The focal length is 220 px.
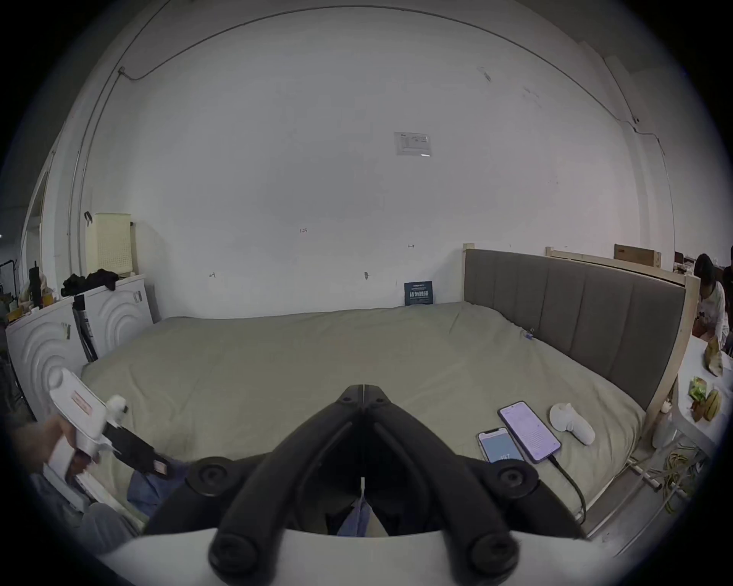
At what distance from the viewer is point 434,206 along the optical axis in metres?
1.181

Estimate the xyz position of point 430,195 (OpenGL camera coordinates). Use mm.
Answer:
(378, 582, -1164)

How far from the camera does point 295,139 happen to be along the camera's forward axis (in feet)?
3.352

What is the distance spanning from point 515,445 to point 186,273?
5.803ft

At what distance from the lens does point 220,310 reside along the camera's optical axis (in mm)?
1200

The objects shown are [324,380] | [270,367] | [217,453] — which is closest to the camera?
[217,453]

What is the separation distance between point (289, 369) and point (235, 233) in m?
0.949

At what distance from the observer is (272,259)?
1.169 m

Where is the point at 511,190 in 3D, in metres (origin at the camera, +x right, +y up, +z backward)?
(1.017, 0.722, -1.187)

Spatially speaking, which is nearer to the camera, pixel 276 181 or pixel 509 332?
pixel 509 332

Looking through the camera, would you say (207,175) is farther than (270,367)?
Yes

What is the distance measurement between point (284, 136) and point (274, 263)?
78.1 cm

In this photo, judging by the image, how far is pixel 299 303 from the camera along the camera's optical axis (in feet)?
4.058

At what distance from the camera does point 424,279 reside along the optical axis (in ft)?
4.175

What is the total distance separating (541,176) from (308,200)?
1.754 m

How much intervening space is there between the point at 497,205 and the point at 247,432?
1.667m

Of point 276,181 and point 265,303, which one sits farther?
point 265,303

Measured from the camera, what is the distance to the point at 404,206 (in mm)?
1170

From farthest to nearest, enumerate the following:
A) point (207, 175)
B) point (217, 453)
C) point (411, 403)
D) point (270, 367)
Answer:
point (207, 175) → point (270, 367) → point (411, 403) → point (217, 453)

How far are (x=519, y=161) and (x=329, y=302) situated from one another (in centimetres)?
168.7

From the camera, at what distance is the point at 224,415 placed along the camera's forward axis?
0.391 metres

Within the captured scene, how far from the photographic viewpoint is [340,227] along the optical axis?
3.826 feet

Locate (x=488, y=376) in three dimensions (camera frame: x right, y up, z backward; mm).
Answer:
(324, -221, -493)
